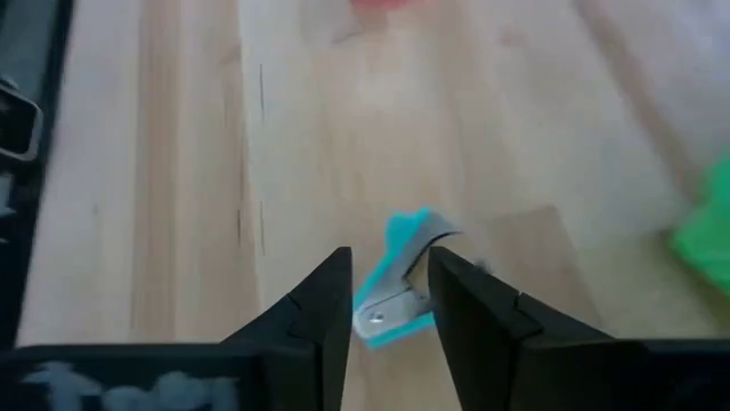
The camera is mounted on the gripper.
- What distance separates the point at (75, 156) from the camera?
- ~23.1 centimetres
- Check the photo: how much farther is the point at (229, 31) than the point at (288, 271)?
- ~6.8 centimetres
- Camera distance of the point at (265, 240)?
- ~17.7 centimetres
